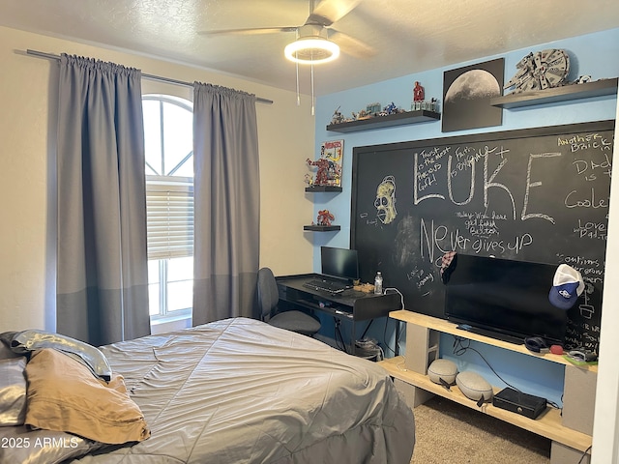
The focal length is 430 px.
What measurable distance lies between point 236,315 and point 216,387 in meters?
1.83

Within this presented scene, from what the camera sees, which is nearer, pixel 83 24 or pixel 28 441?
pixel 28 441

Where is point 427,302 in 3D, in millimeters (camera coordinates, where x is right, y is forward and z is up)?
(965, 3467, -571)

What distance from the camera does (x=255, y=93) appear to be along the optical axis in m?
3.98

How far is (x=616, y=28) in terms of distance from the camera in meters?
2.51

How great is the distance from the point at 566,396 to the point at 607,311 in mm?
2109

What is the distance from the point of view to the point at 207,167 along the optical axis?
11.7 ft

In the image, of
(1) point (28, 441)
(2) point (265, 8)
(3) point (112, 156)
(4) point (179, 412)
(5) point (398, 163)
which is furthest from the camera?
(5) point (398, 163)

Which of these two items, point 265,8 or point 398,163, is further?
point 398,163

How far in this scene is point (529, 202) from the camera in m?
2.89

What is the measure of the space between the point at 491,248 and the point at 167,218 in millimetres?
2570

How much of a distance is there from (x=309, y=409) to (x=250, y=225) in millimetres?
2256

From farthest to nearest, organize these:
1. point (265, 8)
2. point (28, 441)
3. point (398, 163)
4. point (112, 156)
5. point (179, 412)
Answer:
point (398, 163) > point (112, 156) > point (265, 8) > point (179, 412) > point (28, 441)

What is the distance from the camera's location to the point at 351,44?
9.48 ft

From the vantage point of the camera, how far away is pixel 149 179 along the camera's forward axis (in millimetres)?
3486

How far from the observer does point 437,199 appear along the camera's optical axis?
3402 millimetres

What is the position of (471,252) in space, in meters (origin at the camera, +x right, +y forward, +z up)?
(1.22, 3.20, -0.16)

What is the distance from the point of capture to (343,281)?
4047 mm

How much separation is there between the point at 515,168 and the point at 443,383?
160cm

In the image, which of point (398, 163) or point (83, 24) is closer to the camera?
point (83, 24)

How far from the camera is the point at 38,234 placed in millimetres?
2943

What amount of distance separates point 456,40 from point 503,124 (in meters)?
0.69

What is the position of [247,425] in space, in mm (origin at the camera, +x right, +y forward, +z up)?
(-242, 1649, -752)
